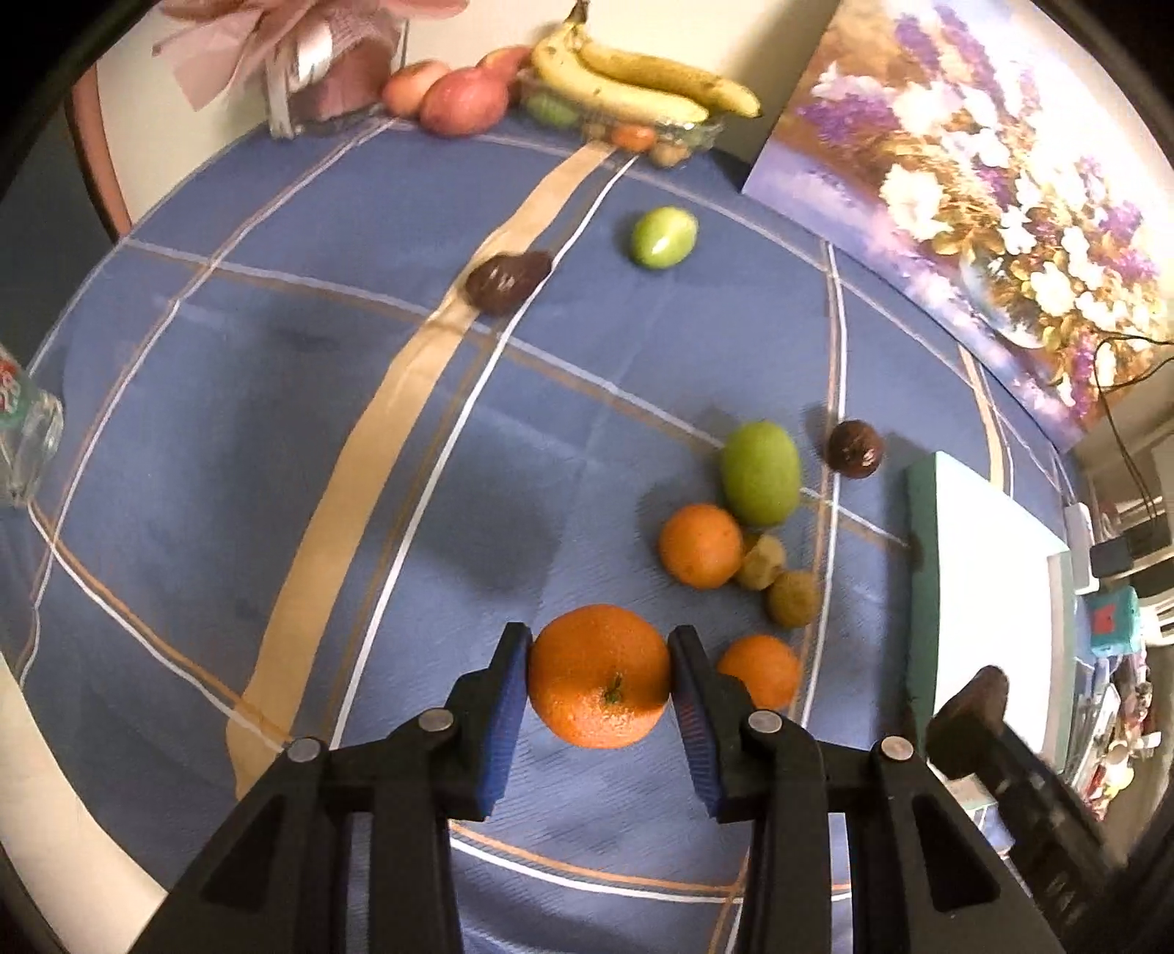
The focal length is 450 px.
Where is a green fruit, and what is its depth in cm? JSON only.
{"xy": [760, 459], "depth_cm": 18.5}
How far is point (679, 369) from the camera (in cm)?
22.7
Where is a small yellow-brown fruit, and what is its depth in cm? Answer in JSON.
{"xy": [764, 561], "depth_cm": 18.4}
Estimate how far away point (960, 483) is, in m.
0.24
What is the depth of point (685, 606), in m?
0.19
